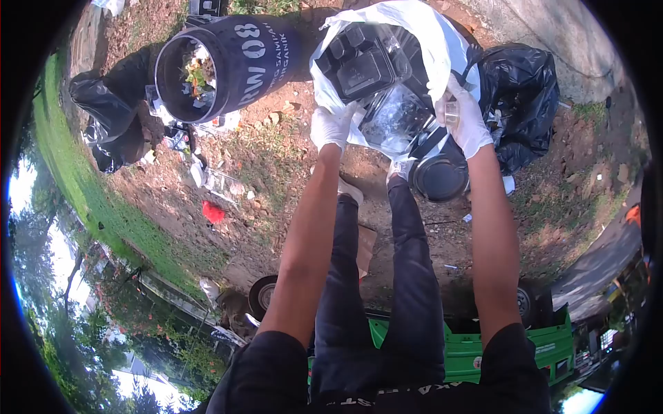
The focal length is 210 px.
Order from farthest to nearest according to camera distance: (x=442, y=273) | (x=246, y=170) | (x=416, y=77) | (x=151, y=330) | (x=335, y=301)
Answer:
(x=151, y=330)
(x=442, y=273)
(x=246, y=170)
(x=335, y=301)
(x=416, y=77)

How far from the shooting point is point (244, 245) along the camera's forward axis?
1.846 m

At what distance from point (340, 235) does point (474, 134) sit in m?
0.585

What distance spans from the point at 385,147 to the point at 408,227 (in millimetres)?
268

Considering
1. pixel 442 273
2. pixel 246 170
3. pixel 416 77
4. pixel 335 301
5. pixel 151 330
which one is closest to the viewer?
pixel 416 77

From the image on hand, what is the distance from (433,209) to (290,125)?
86.9 cm

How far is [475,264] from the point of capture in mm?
294

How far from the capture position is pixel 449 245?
1.271 metres

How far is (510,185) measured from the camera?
817mm

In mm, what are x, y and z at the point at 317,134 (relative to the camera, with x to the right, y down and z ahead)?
(-40, -184, 472)

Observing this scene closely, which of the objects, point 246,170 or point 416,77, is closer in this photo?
point 416,77

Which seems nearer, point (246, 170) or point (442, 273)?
point (246, 170)

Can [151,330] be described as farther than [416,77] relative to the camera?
Yes

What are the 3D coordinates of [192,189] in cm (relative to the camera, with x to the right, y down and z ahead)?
(-119.0, -19.4, 148.2)

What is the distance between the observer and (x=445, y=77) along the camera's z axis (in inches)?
11.34

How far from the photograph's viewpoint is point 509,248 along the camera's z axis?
0.241m

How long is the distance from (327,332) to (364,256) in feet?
2.099

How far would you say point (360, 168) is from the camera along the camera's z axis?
39.88 inches

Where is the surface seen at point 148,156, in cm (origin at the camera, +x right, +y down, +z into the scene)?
(-170.7, -51.7, 132.9)

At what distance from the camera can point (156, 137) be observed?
115.6 centimetres

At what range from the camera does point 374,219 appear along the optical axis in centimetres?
123.0

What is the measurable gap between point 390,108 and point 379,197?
2.156 ft

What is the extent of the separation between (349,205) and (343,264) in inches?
12.85
